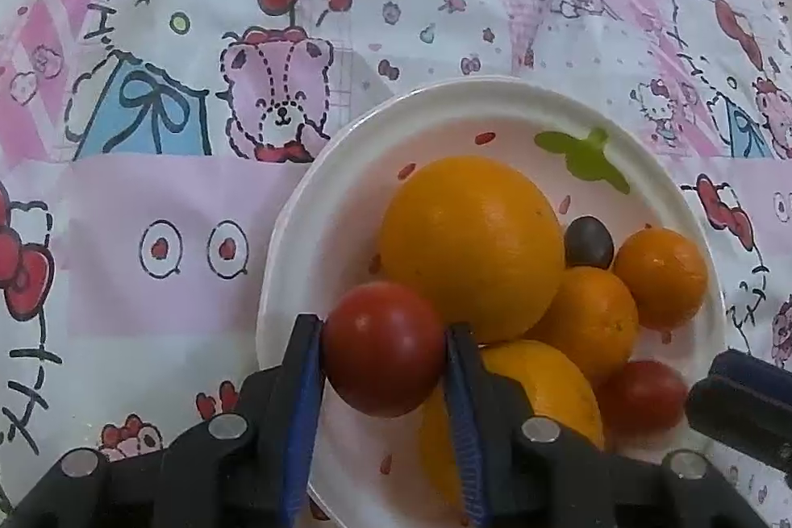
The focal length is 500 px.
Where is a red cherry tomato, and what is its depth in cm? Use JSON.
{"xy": [385, 338], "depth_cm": 10.4}
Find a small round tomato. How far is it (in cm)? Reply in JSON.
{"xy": [644, 396], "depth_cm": 15.9}
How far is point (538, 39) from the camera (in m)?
0.224
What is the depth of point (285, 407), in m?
0.084
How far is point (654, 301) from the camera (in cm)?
17.2
